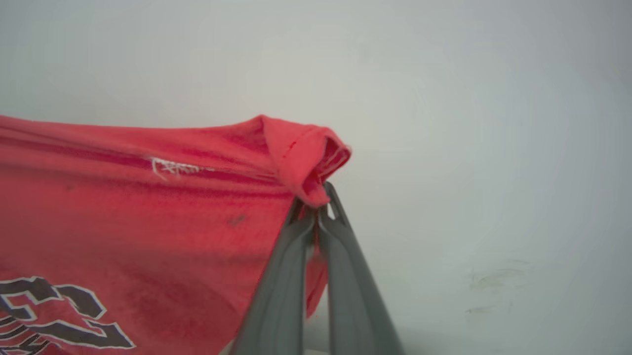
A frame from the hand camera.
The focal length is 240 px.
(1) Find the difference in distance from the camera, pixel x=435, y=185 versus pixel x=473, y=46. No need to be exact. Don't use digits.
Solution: seven centimetres
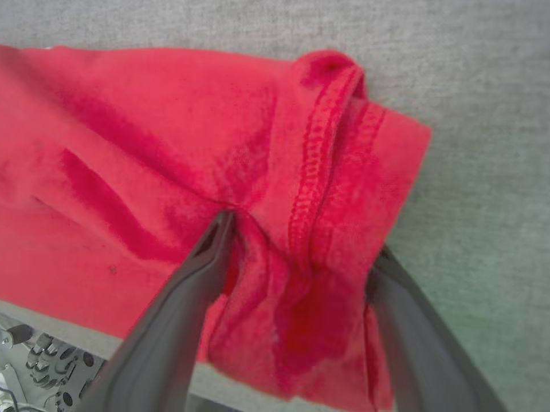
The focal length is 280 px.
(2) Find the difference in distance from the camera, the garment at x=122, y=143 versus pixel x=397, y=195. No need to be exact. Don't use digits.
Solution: four centimetres
